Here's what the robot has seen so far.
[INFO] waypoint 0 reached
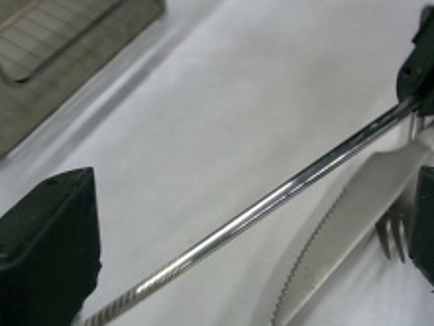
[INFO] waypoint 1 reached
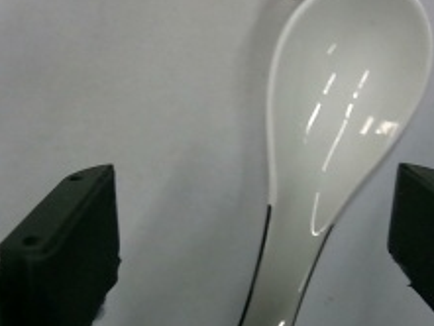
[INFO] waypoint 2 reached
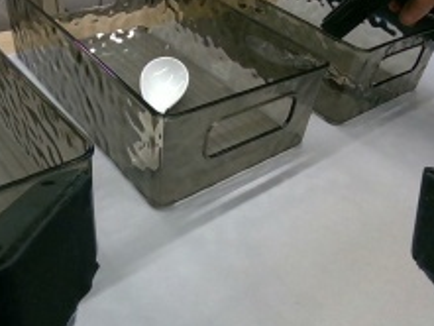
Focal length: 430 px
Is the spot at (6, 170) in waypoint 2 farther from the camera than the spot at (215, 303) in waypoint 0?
Yes.
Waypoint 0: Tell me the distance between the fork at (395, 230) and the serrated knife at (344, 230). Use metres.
0.027 m.
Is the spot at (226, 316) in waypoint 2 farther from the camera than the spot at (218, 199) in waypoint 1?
Yes.
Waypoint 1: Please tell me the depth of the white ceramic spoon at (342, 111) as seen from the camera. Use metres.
0.123 m.
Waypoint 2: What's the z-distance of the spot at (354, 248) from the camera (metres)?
0.281 m.
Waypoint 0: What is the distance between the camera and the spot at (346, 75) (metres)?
0.241 m.
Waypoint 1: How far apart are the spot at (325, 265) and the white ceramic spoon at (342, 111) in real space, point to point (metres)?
0.047 m.
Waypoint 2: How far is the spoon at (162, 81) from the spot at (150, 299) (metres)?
0.204 m.
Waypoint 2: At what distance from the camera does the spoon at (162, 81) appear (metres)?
0.376 m.
